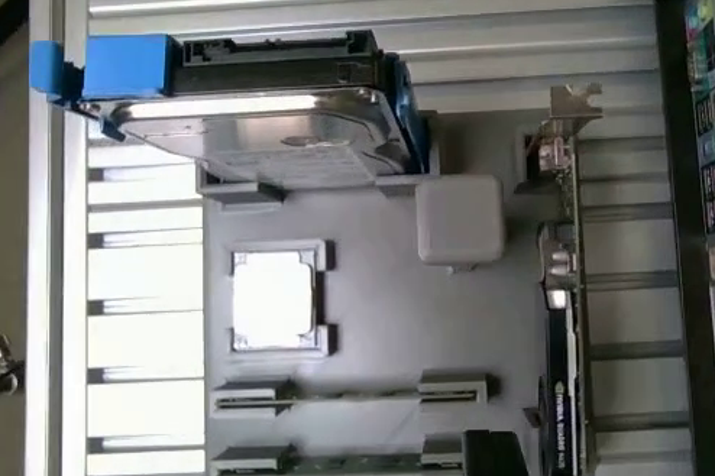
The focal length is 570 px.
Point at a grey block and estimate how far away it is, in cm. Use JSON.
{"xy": [460, 219], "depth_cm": 18.4}
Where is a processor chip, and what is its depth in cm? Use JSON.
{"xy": [275, 301], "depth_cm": 30.9}
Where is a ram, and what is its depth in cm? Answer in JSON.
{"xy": [346, 465], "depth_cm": 30.5}
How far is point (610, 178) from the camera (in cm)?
33.3
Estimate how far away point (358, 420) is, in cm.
31.6
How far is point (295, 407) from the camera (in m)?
0.318
